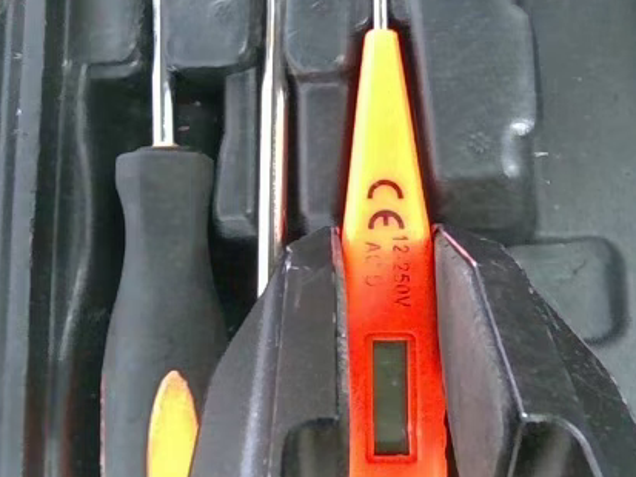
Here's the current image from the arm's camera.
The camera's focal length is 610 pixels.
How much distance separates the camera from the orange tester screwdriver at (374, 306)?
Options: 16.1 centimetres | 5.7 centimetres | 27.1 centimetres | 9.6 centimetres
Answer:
9.6 centimetres
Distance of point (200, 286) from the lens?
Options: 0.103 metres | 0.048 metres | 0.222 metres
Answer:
0.103 metres
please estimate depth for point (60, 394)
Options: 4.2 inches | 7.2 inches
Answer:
4.2 inches
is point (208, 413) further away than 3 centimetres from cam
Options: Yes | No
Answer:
Yes
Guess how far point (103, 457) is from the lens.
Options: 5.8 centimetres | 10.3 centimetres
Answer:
10.3 centimetres
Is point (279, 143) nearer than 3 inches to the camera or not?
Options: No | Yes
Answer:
No
